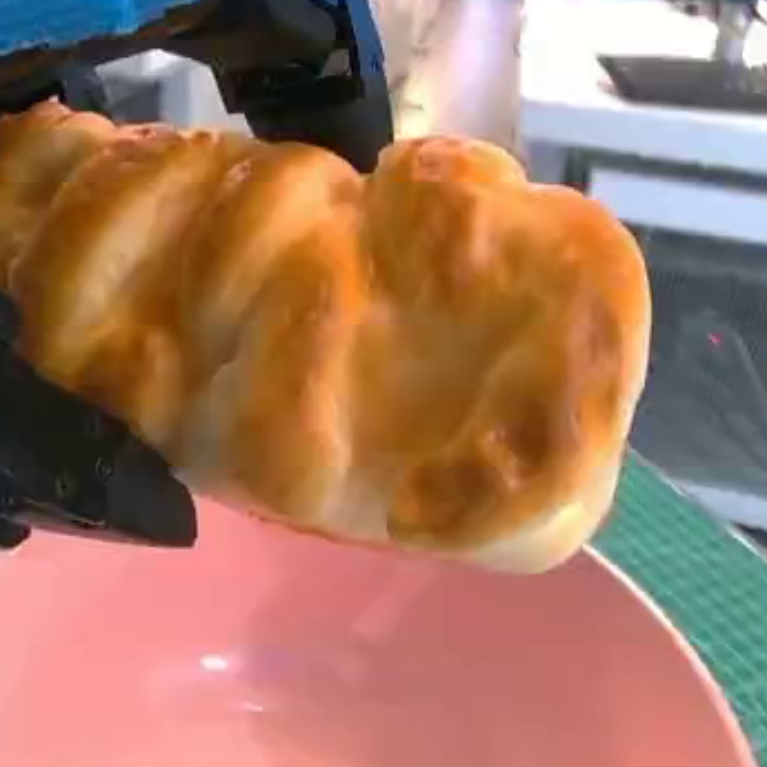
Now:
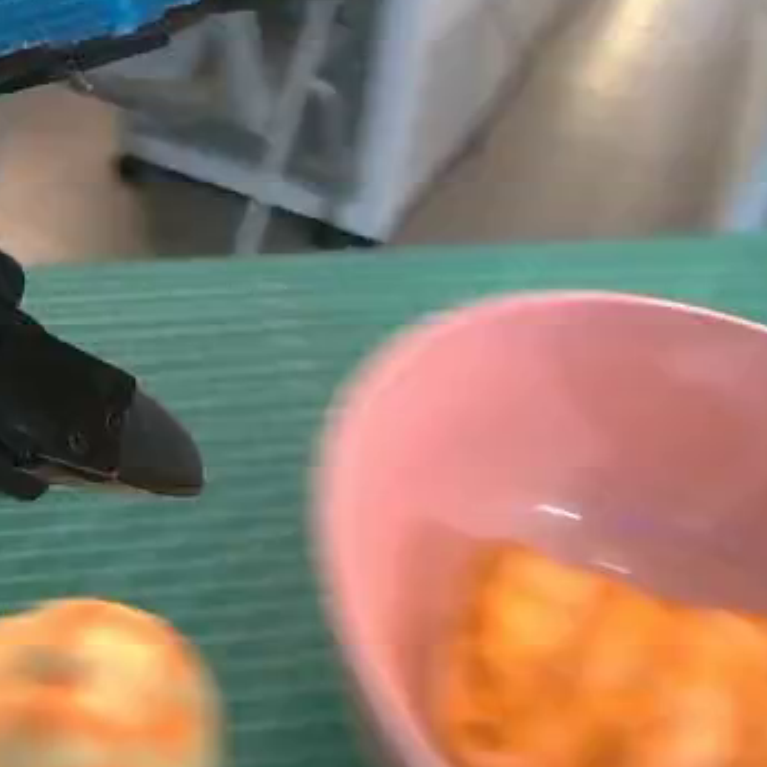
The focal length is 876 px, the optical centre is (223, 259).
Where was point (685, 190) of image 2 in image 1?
hidden
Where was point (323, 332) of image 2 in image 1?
hidden
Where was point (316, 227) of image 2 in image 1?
hidden
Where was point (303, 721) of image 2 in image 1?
out of view
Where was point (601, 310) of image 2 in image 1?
hidden
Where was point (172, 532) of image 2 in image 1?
out of view
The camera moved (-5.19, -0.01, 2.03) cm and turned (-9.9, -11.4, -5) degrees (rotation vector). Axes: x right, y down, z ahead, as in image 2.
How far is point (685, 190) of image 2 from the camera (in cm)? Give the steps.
Match in image 1: hidden, so can't triangulate
Depth ≈ 178.7 cm
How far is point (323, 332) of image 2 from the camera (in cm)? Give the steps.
Match in image 1: hidden, so can't triangulate
Depth ≈ 41.4 cm
